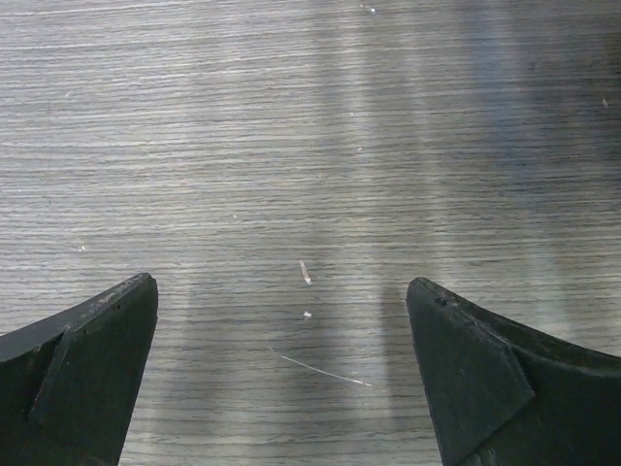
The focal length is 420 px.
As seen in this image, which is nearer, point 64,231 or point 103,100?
point 64,231

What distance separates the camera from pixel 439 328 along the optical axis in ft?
0.395

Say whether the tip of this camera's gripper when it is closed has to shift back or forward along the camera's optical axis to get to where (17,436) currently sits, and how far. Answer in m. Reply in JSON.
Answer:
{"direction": "back", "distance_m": 0.078}

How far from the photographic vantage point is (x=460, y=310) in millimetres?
111

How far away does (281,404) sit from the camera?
16.3cm

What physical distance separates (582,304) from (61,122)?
0.253m

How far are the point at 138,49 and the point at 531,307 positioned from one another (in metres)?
0.227

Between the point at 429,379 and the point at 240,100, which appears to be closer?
the point at 429,379

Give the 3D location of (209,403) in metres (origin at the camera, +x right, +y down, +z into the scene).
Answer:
(-0.040, 0.067, 0.163)

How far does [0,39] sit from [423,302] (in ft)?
0.859

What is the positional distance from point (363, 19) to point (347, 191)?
99mm

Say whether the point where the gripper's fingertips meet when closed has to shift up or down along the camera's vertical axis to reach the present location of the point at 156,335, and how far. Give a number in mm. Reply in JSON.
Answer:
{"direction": "down", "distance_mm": 24}

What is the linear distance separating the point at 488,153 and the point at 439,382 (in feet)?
0.384

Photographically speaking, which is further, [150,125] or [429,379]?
[150,125]

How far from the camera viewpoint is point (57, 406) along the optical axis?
0.274 ft

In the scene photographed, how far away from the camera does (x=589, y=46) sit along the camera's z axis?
0.213 meters

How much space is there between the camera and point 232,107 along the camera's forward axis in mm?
206

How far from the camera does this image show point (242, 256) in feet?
0.597

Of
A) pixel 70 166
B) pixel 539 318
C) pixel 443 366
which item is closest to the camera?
pixel 443 366

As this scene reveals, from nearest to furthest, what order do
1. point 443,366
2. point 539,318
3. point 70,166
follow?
point 443,366
point 539,318
point 70,166

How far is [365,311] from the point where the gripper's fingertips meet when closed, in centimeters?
4.3

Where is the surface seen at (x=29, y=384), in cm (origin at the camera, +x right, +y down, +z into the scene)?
(-5.2, 2.8, 7.4)

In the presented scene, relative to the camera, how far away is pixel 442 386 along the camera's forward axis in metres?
0.117

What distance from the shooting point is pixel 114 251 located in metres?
0.184

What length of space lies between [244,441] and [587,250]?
0.525 feet

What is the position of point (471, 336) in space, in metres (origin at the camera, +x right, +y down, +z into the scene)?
(0.037, 0.024, 0.099)

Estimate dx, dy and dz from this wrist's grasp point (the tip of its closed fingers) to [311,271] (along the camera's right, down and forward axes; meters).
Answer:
(0.011, -0.002, 0.031)
